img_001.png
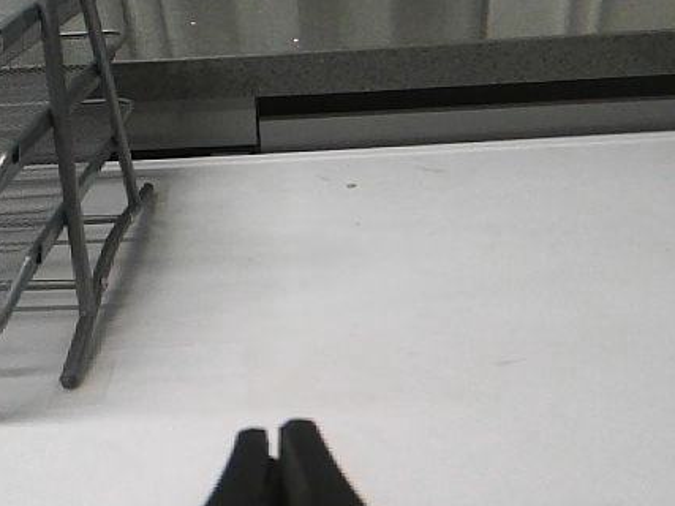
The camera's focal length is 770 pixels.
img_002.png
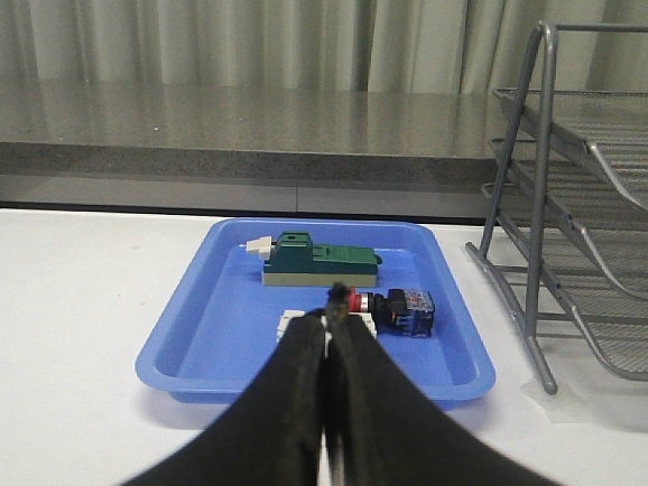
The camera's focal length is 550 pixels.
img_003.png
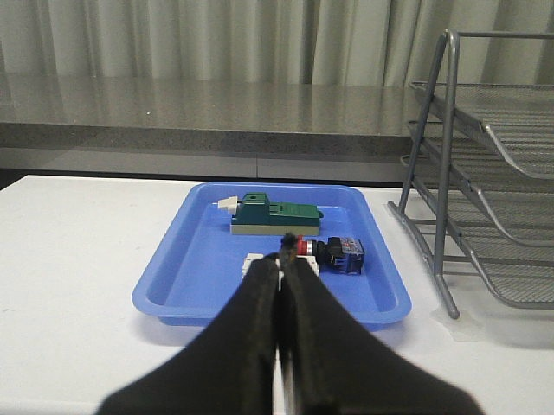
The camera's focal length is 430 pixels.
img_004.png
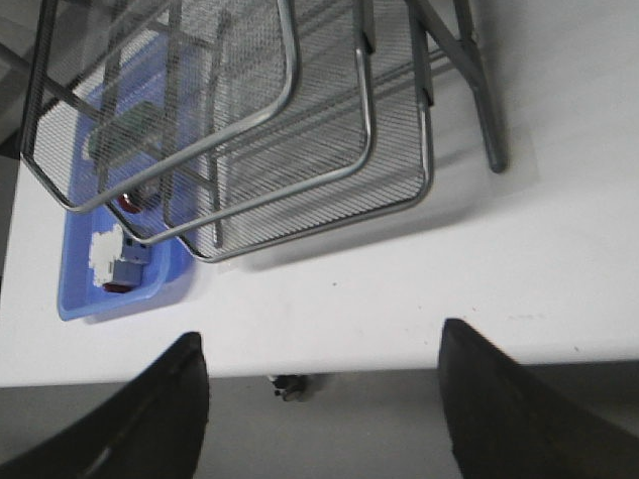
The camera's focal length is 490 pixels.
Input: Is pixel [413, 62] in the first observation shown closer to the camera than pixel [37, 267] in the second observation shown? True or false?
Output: False.
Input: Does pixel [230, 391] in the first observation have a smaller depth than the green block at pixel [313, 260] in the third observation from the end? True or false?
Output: True.
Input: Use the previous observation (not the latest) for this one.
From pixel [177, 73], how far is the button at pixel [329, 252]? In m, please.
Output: 0.905
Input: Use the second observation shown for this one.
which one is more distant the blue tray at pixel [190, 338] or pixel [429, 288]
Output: pixel [429, 288]
